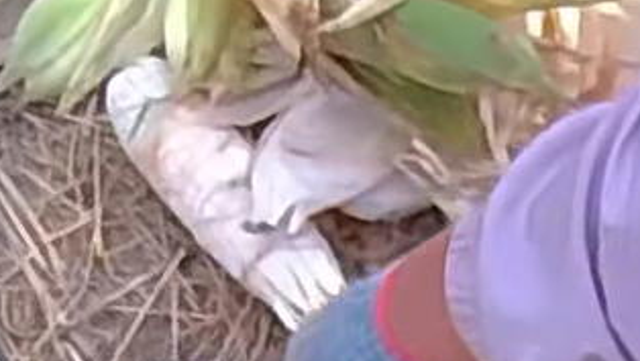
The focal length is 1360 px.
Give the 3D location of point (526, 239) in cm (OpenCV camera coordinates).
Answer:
(6.5, 1.9, 43.4)

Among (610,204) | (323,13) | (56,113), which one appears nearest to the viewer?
(610,204)

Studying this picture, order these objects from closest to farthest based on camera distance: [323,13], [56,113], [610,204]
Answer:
[610,204]
[323,13]
[56,113]

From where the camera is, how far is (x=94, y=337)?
2.642 ft

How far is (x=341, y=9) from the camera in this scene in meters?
0.794

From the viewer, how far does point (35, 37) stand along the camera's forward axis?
2.953 ft

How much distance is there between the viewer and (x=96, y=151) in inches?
34.83

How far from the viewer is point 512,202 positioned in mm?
443

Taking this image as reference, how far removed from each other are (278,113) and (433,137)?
0.324 ft

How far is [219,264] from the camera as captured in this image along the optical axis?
827 millimetres

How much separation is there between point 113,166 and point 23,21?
119mm

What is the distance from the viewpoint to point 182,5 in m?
0.833

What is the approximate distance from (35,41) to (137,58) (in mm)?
76

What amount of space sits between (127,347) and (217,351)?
5.4 centimetres

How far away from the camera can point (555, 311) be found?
0.414 m

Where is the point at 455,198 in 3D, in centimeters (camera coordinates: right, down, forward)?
(7.9, 1.1, 80.0)

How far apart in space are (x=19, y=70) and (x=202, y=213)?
186 mm

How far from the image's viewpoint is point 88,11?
900 millimetres

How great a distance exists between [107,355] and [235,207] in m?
0.118

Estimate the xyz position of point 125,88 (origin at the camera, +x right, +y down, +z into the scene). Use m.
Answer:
(-0.120, -0.056, 0.831)

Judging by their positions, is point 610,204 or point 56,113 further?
point 56,113

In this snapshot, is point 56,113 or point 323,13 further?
point 56,113

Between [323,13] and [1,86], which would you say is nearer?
[323,13]
